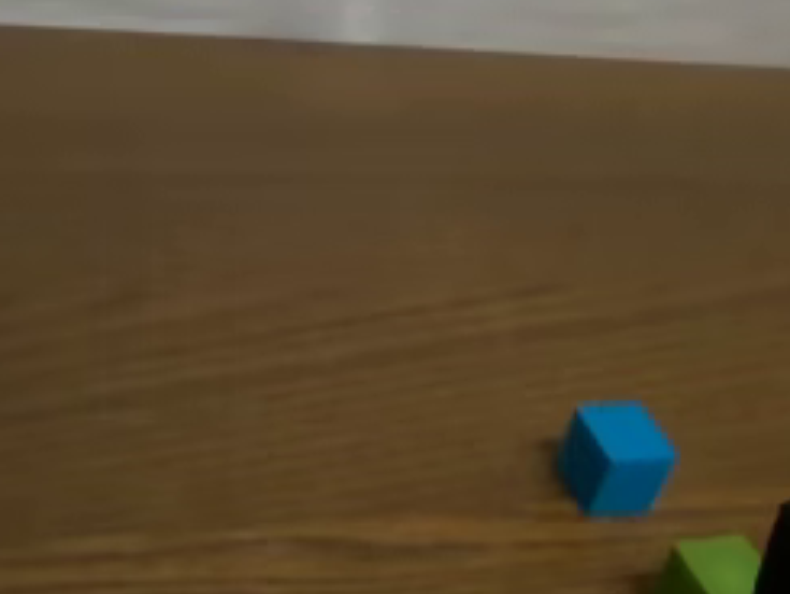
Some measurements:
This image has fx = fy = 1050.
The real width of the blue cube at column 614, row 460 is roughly 3.7 cm.
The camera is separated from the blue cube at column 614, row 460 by 34.8 cm.
